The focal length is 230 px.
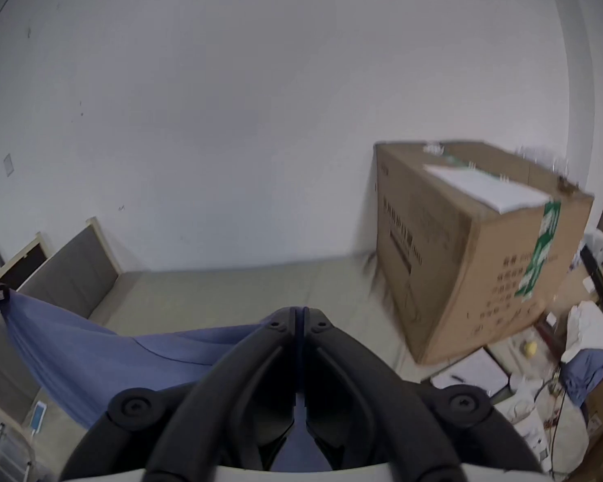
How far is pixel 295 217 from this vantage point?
3.292 ft

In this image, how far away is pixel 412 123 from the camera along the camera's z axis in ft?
2.546

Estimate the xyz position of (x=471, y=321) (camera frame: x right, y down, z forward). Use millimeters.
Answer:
(426, 216, 468)

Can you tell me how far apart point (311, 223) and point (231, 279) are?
1.469 ft

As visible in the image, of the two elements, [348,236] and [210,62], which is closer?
[210,62]

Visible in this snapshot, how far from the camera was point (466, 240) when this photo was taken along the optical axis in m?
0.342

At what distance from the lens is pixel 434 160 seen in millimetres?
573

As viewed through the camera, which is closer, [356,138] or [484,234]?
[484,234]

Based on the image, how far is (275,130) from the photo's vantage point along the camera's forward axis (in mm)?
800

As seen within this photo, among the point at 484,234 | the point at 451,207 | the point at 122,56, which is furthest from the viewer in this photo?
the point at 122,56

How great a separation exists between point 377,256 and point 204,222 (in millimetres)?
815

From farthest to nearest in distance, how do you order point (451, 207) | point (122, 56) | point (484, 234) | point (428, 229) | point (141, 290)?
point (141, 290)
point (122, 56)
point (428, 229)
point (451, 207)
point (484, 234)

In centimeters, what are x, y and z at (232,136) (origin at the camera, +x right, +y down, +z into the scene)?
(-26.7, -40.1, 80.9)

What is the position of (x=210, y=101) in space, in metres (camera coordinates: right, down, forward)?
(-0.350, -0.524, 0.729)

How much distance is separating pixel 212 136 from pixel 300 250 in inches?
25.27

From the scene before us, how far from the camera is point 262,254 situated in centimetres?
110.8

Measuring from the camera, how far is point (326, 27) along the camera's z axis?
1.911ft

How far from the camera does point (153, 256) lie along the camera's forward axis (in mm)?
1130

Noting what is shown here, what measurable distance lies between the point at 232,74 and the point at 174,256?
933 millimetres

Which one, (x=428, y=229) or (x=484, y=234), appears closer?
(x=484, y=234)

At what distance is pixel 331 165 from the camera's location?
0.879 m

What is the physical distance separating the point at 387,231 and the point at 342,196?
24.1 centimetres

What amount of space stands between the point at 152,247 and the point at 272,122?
2.978 ft
